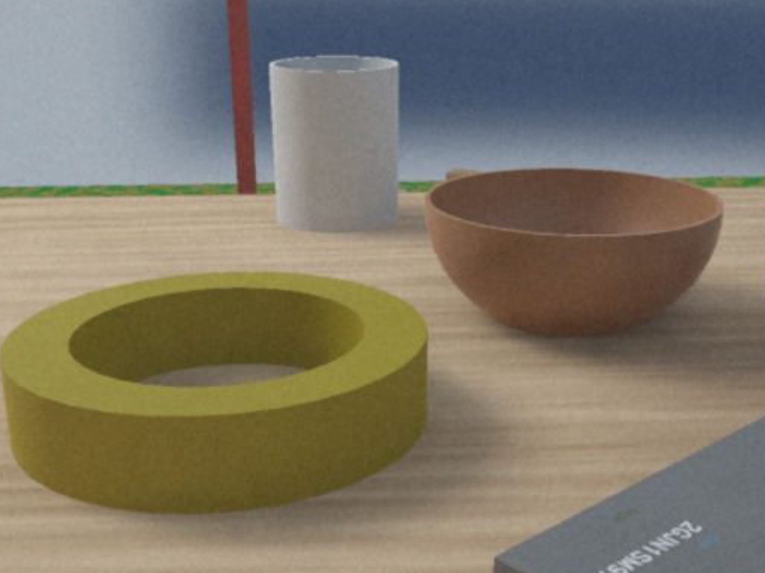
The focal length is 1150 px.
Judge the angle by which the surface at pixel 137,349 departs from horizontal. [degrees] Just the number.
90

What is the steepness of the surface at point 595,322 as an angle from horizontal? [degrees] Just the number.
46

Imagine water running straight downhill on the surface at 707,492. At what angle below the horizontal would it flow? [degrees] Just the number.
0

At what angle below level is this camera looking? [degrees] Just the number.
18

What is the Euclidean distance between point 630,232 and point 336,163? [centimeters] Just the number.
13.1

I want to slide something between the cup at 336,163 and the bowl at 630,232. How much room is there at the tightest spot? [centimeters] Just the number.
7.9

